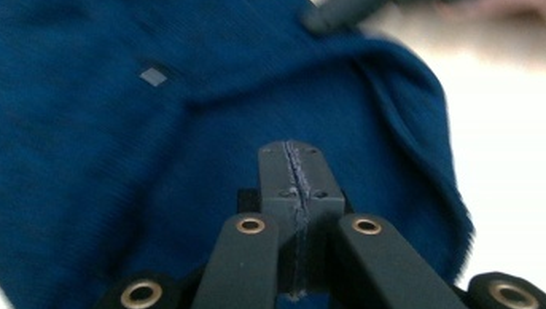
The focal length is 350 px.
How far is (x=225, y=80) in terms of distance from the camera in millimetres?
182

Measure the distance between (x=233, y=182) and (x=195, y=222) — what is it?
26mm

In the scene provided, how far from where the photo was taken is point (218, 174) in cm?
16.9

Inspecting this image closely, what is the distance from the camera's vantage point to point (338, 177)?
17.9 cm

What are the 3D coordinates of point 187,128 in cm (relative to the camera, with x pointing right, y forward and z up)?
(-4.4, 17.3, 1.3)

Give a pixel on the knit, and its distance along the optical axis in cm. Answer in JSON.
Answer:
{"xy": [118, 117], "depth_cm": 16.7}

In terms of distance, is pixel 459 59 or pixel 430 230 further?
pixel 459 59

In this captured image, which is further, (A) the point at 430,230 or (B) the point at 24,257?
(A) the point at 430,230

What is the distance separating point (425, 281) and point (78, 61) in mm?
185

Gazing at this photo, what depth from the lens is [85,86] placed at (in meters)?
0.170

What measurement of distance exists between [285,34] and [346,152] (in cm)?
7.4

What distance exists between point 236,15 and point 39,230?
14.5cm

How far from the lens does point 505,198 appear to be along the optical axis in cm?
19.2

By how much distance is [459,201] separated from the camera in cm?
17.4

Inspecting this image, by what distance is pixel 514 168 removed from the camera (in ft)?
0.651

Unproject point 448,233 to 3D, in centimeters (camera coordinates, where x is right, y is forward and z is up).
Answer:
(8.6, 17.5, -3.9)

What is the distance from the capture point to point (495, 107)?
20.9 centimetres

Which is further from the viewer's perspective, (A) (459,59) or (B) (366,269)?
(A) (459,59)
